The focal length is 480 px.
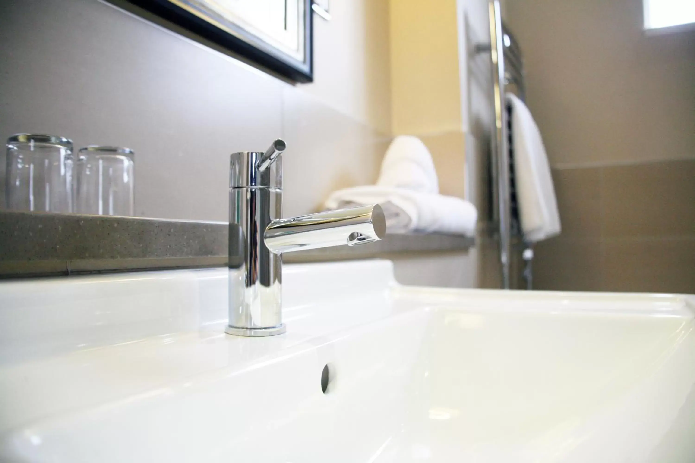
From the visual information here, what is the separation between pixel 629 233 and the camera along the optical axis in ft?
5.73

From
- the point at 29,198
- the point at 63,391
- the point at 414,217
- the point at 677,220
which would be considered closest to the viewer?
the point at 63,391

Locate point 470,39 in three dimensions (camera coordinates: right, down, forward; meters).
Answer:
(0.36, -0.57, 1.43)

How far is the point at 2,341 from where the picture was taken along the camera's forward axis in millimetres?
299

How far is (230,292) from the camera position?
1.36 ft

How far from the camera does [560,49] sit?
73.6 inches

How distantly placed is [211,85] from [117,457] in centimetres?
56

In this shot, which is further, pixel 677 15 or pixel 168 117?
pixel 677 15

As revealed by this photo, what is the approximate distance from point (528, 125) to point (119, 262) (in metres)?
1.49

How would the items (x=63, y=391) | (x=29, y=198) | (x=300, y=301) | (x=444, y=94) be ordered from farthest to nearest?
(x=444, y=94), (x=300, y=301), (x=29, y=198), (x=63, y=391)

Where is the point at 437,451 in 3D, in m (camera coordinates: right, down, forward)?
(0.08, 0.21, 0.45)

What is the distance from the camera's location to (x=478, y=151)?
4.77 ft

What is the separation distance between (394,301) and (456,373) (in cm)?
16

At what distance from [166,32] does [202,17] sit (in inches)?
2.1

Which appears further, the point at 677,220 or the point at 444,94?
the point at 677,220

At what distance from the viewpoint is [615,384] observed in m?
0.47

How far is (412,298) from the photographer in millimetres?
676

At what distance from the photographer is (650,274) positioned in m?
1.71

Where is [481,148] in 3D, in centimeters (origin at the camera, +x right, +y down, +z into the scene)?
(42, -26, 150)

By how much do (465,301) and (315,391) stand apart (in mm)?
310

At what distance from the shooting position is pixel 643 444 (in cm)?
31

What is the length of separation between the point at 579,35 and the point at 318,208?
4.81 ft

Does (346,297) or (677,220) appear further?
(677,220)
